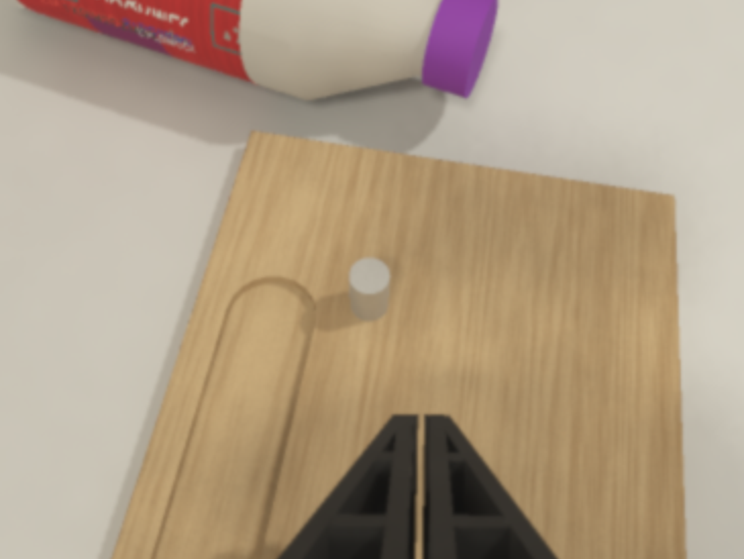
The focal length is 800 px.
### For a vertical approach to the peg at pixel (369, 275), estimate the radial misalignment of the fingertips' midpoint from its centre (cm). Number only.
5

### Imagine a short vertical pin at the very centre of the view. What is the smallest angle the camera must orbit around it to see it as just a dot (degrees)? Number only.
27

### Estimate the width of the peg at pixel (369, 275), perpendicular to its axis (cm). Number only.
1

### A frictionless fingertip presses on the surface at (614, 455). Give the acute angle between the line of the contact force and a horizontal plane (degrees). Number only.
90

